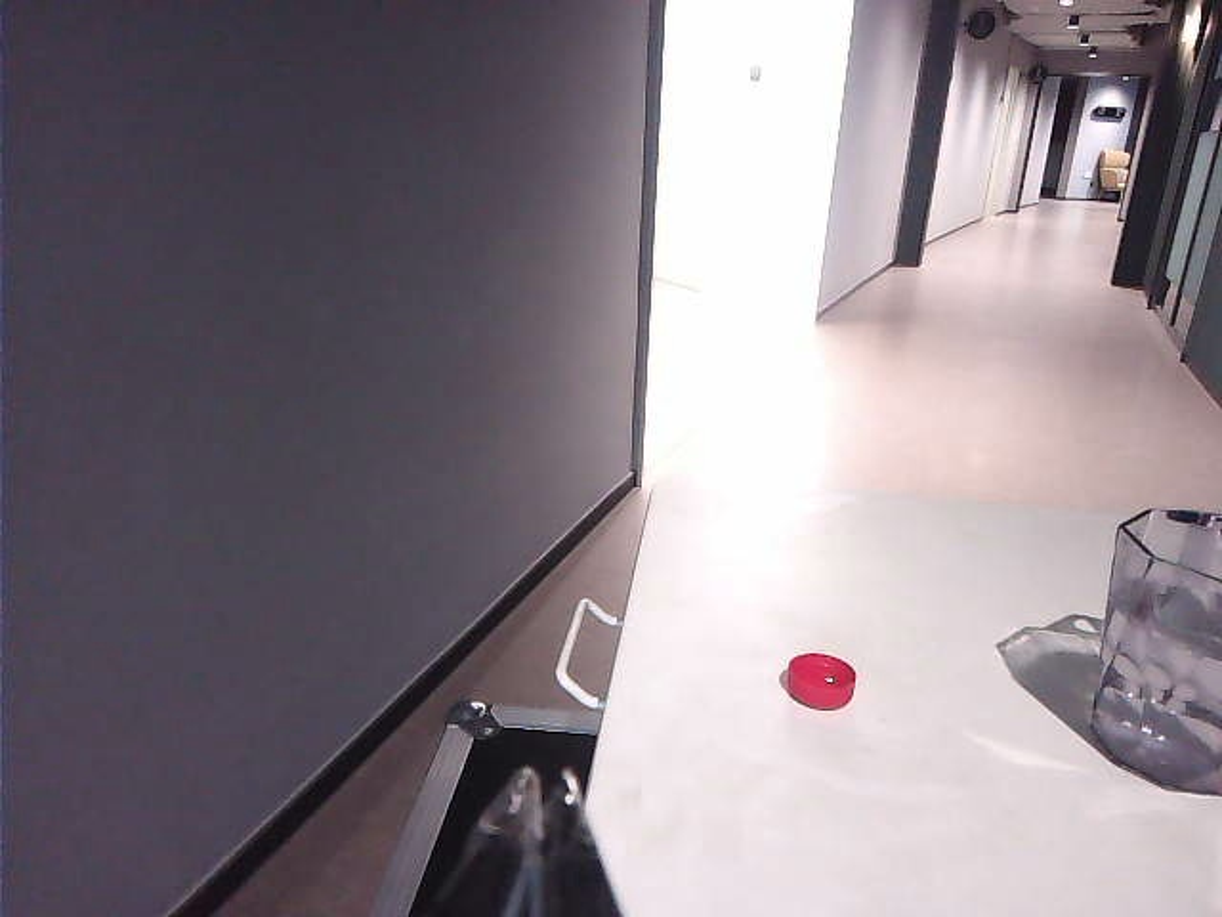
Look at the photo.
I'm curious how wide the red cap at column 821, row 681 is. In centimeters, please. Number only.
3.5
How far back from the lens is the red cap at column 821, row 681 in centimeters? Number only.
42.8
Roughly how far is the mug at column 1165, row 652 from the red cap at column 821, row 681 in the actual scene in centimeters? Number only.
14.7
